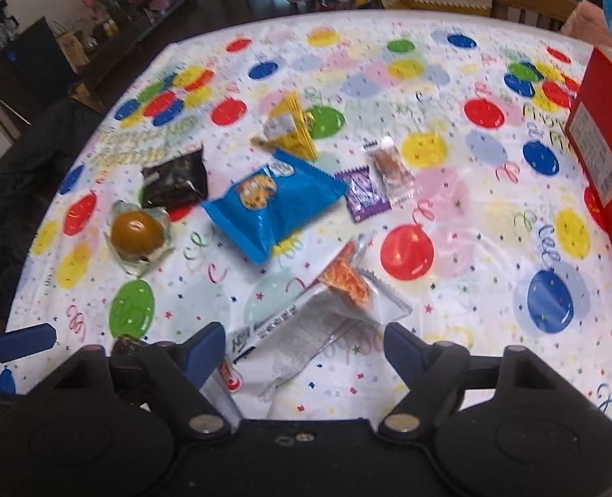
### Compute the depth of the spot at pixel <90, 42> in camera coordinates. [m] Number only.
1.866

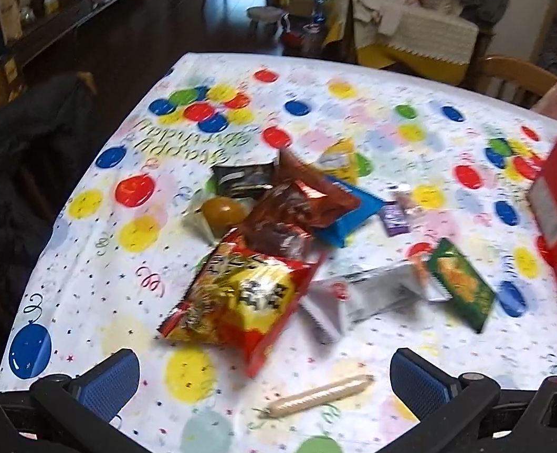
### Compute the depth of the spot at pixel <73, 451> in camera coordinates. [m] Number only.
0.055

